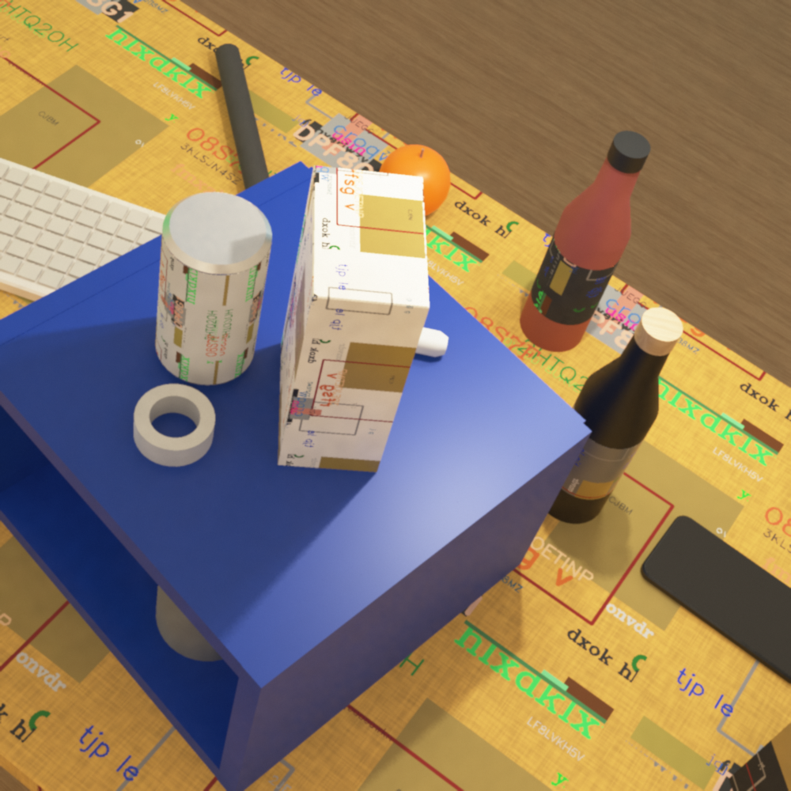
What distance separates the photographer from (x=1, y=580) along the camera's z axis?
0.994 m

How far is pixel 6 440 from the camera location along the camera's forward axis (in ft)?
3.180

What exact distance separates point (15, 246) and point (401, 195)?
1.626 ft

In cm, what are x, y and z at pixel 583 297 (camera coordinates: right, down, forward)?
(16.1, -8.4, 115.3)

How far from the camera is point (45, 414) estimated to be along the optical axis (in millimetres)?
857

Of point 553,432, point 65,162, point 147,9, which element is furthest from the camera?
point 147,9

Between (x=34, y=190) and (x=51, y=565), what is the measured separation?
0.376 m

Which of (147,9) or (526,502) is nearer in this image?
(526,502)

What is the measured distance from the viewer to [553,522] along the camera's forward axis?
3.644ft

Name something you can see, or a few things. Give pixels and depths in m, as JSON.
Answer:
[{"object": "box", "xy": [352, 318], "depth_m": 0.744}]

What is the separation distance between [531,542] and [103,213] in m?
0.481

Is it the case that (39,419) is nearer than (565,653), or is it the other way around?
(39,419)

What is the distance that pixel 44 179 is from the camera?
3.944 ft

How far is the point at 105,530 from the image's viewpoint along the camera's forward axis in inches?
39.88

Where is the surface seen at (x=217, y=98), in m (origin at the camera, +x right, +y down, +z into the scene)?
(-0.176, -0.292, 1.325)

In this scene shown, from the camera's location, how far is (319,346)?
2.505 feet

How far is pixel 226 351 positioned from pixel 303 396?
3.28 inches

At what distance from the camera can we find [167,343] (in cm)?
86.7
